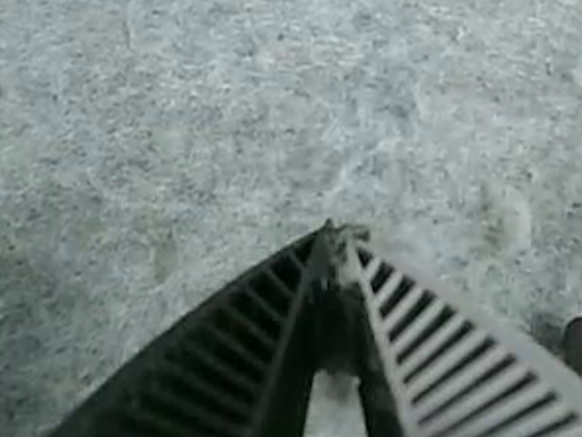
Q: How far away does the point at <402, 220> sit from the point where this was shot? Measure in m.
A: The point at <402, 220> sits about 0.226 m away.
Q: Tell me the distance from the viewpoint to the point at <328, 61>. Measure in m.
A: It's roughly 0.255 m from the lens.
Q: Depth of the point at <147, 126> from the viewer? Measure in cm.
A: I'd say 23.4 cm.
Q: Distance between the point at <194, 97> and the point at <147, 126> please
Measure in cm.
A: Estimated: 1.6 cm.
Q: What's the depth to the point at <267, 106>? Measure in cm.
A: 24.2 cm, roughly.
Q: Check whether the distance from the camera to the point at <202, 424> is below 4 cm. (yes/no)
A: no
